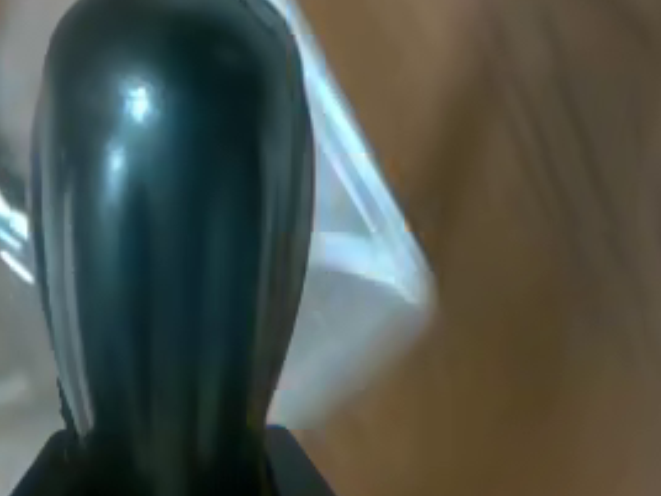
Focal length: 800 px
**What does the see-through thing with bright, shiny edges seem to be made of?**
Clear plastic or glass

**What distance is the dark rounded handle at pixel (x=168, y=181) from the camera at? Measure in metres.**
Approximately 0.061 meters

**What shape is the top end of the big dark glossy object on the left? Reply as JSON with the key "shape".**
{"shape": "rounded"}

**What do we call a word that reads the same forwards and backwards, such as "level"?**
A word that reads the same in both directions is called a palindrome.

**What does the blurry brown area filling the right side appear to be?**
A wood-like surface

